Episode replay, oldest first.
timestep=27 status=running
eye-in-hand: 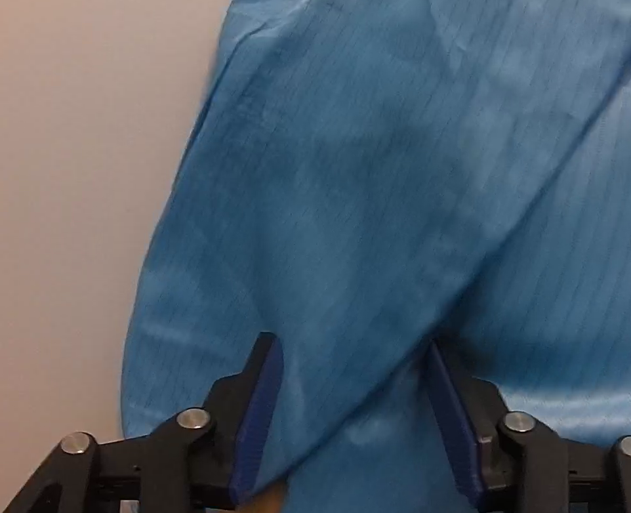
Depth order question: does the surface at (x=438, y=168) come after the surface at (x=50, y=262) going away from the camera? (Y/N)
N
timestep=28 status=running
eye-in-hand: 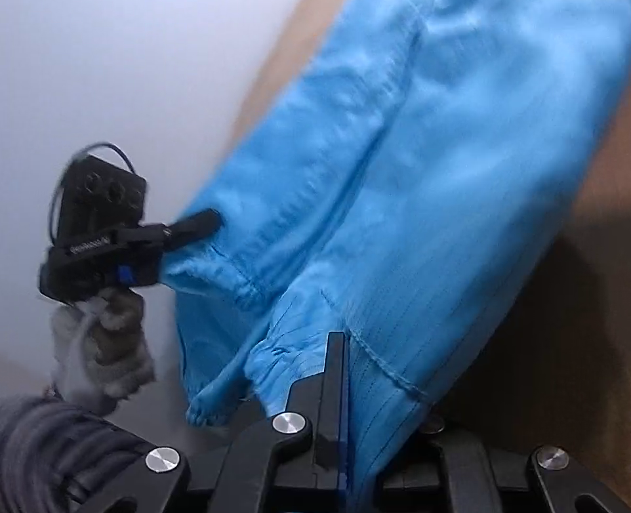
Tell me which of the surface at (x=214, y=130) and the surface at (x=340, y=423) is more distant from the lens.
The surface at (x=214, y=130)
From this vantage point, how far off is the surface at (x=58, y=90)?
19.6 in
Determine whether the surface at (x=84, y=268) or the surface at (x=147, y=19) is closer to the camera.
The surface at (x=84, y=268)
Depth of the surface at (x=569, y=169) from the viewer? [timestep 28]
3.0 in
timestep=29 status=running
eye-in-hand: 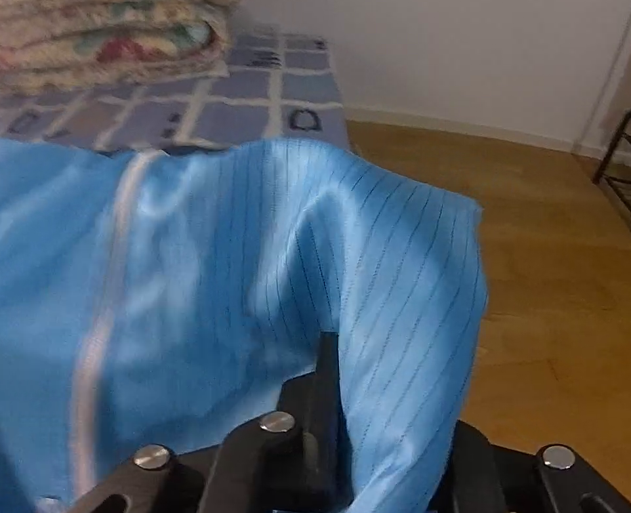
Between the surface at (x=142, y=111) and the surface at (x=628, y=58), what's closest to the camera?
The surface at (x=142, y=111)
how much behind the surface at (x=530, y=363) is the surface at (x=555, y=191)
21.9 in
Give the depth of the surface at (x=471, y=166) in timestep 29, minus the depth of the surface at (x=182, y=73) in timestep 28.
32.1 in
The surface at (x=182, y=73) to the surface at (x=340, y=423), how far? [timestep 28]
24.6 in
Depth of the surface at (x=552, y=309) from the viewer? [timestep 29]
36.4 in
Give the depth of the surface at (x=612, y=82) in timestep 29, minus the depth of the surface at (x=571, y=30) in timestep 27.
52.1 in
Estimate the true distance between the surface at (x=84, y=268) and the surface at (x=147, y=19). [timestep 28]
17.6 in
